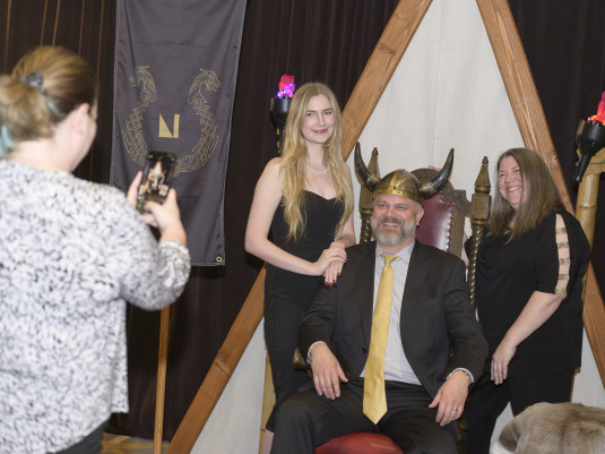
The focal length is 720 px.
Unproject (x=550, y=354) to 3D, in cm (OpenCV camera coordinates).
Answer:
(112, 58, 323)

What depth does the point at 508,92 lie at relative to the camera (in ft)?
12.4

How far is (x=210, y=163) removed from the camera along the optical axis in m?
3.85

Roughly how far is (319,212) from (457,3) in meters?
1.54

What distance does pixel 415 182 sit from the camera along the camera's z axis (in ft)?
10.8

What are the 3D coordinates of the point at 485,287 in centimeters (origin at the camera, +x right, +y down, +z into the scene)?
(88, 29, 341)

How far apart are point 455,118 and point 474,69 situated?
28cm

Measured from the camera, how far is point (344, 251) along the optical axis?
3.22 m

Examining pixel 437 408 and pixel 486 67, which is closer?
pixel 437 408

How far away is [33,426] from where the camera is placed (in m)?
1.62

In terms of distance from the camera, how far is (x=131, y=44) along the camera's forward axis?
3886mm

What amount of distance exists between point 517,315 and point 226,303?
1781mm

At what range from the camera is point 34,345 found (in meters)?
1.60

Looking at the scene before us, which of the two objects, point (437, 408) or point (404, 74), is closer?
point (437, 408)

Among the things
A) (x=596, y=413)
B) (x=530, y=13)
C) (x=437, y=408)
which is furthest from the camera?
(x=530, y=13)

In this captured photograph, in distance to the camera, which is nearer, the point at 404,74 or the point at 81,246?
the point at 81,246

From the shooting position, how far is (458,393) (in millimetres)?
2829

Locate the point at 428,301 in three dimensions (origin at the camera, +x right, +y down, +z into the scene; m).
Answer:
(0.55, 0.33, 3.12)

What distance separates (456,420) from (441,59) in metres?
2.02

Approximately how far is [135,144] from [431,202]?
1609 millimetres

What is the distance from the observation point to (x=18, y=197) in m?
1.60

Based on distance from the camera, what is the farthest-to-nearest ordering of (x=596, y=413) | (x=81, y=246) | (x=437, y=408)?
(x=437, y=408)
(x=596, y=413)
(x=81, y=246)

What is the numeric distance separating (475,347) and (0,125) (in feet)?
6.81
